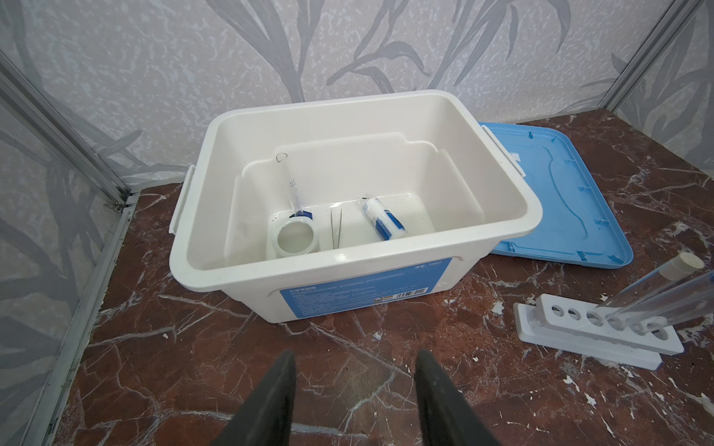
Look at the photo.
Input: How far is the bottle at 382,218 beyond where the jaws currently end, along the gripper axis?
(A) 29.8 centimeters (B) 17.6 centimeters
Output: A
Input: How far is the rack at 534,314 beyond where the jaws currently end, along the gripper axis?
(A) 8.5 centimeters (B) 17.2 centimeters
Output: B
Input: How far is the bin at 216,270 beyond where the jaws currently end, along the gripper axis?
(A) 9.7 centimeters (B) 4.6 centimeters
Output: A
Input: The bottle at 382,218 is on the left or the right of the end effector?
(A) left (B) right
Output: B
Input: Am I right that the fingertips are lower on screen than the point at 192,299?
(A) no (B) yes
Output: B
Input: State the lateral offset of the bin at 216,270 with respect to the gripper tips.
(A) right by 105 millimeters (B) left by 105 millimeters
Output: B
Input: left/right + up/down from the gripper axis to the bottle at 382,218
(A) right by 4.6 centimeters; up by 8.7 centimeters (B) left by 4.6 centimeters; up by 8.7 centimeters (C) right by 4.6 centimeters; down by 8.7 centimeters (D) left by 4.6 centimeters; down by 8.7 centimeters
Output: C
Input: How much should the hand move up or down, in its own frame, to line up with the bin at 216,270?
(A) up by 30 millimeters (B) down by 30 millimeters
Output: B
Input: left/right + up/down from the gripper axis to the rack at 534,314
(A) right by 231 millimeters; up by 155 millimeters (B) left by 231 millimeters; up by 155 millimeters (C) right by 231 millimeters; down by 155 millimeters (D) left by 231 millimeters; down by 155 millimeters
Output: C
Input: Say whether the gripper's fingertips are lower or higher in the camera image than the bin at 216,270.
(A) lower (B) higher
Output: A
